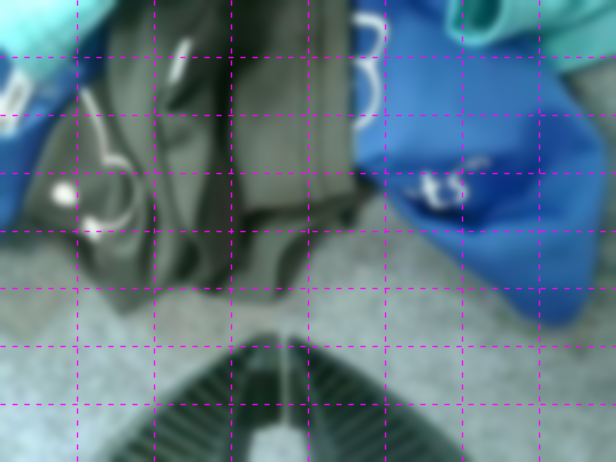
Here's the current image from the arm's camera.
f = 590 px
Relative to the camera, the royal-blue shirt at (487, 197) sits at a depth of 231 mm.
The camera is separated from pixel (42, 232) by 294 mm.
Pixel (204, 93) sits 213 mm from the camera.
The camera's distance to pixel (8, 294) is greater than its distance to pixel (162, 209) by 80 mm.
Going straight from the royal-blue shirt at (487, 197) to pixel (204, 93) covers 114 mm.
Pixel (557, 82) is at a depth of 218 mm.
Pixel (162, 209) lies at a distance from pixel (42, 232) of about 111 mm.
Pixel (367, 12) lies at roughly 222 mm from the camera.
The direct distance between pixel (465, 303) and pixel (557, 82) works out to 94 mm.
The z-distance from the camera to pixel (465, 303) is 249 mm.
